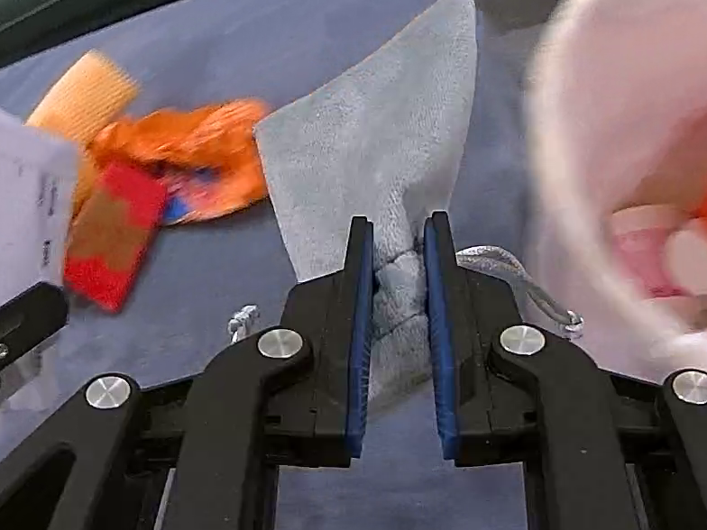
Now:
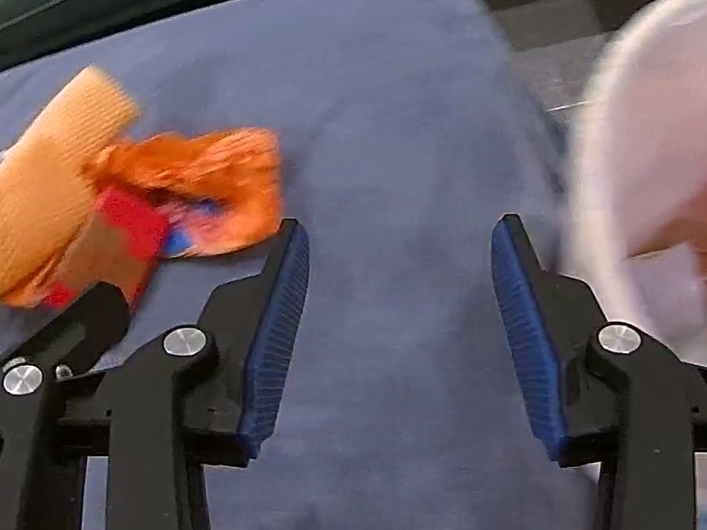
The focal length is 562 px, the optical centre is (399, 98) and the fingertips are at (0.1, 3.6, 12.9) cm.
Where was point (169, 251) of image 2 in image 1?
[168, 218]
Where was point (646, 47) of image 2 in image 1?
[602, 1]
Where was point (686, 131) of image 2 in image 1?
[650, 86]
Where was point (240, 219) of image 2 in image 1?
[236, 184]
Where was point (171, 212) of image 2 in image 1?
[170, 182]
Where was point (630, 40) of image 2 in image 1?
out of view
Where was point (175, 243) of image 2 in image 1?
[174, 211]
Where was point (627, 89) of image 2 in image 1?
[586, 43]
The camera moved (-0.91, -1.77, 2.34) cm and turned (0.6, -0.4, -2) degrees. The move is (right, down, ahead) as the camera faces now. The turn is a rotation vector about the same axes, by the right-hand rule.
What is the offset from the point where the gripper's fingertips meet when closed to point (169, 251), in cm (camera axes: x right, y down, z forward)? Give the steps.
In image 1: (168, 218)
Lens distortion: too large to triangulate
Estimated depth ≈ 31.9 cm
Right of the camera ≈ -14.4 cm
Down from the camera ≈ 9.5 cm
From the fingertips = (right, down, depth) − fingertips = (-14.4, 9.5, 31.9) − (0.1, 3.6, 12.9) = (-14.5, 5.9, 19.0) cm
If I closed now, would that point be between the fingertips? no
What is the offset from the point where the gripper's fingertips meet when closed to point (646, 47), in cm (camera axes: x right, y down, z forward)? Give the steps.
In image 1: (602, 1)
Lens distortion: too large to triangulate
Estimated depth ≈ 22.9 cm
Right of the camera ≈ 10.8 cm
Down from the camera ≈ -2.3 cm
From the fingertips = (right, down, depth) − fingertips = (10.8, -2.3, 22.9) − (0.1, 3.6, 12.9) = (10.7, -5.9, 10.0) cm
If I closed now, would that point be between the fingertips? no
